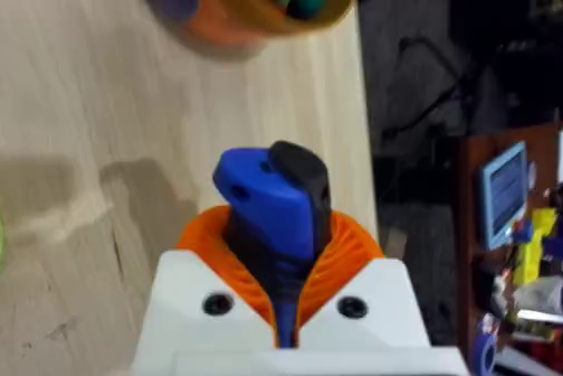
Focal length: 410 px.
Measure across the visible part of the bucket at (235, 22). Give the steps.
Actual span ≈ 10.5 cm
Edges: (180, 22), (336, 22)
Span in the image = 336 - 180 = 156 px
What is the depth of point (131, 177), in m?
0.279
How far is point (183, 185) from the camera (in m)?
0.309
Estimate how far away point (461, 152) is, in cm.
97.8
